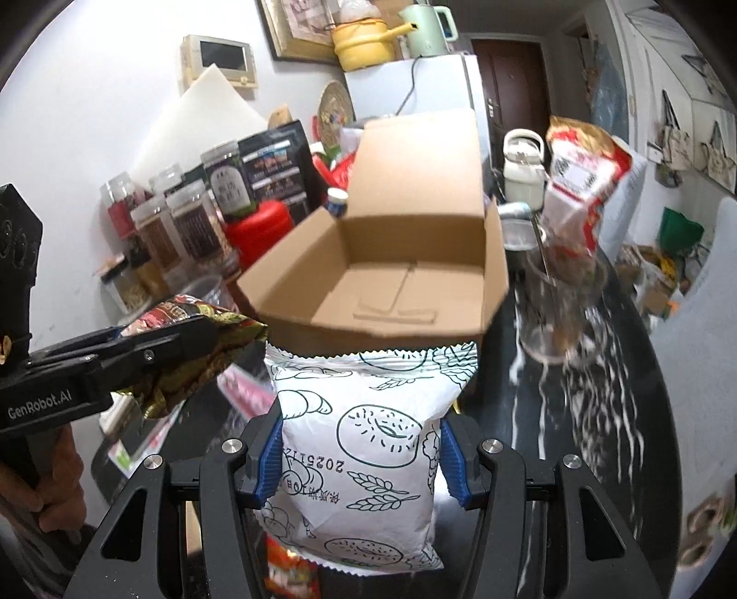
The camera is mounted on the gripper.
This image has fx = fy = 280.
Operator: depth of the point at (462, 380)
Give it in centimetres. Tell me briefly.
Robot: The point at (462, 380) has a depth from the camera of 10.0cm.
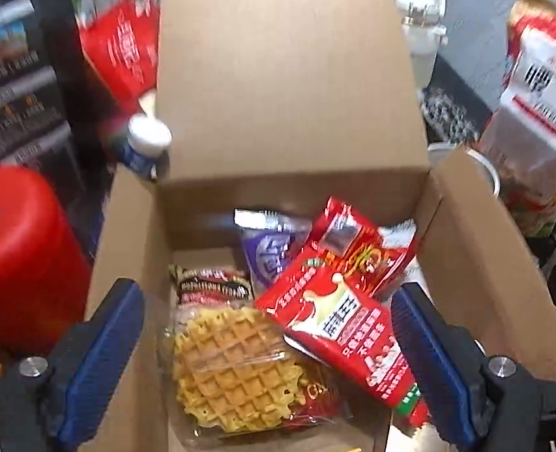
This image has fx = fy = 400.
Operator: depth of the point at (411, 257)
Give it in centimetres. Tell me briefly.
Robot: The point at (411, 257) has a depth from the camera of 28.3cm.
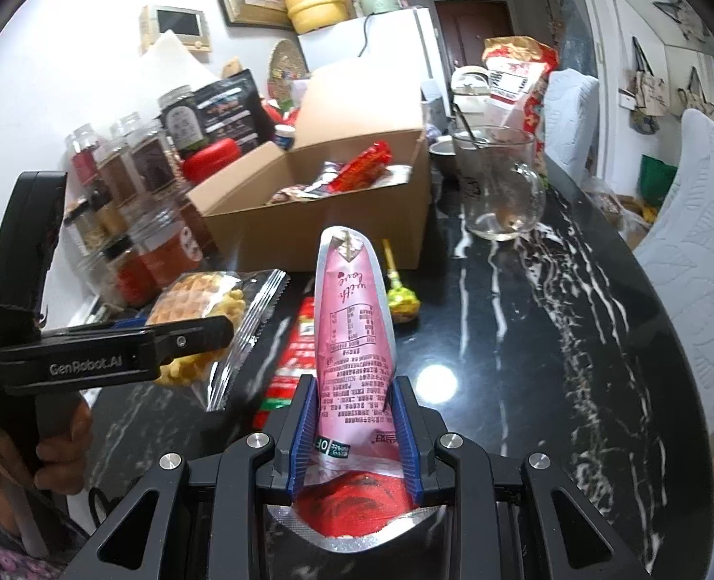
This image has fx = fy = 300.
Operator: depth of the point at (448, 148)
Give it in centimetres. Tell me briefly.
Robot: The point at (448, 148) has a depth from the camera of 45.2cm.
